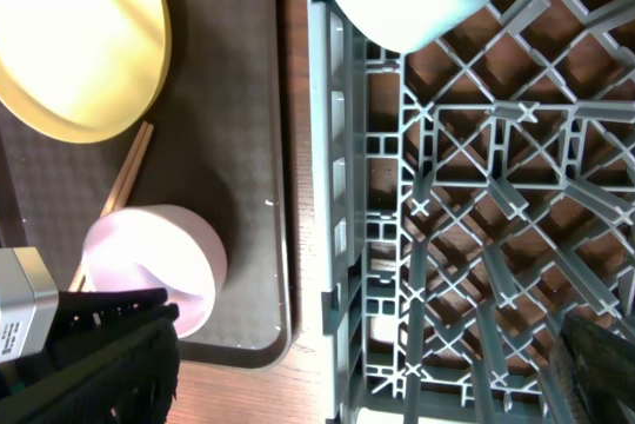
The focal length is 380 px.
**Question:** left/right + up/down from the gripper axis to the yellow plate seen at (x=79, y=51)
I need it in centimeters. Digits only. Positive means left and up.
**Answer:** [+23.8, +6.1]

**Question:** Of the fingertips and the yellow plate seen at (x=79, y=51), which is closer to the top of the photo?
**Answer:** the yellow plate seen at (x=79, y=51)

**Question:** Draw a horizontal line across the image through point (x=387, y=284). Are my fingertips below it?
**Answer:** yes

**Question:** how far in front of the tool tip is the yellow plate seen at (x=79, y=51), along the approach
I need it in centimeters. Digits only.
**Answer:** 27.2

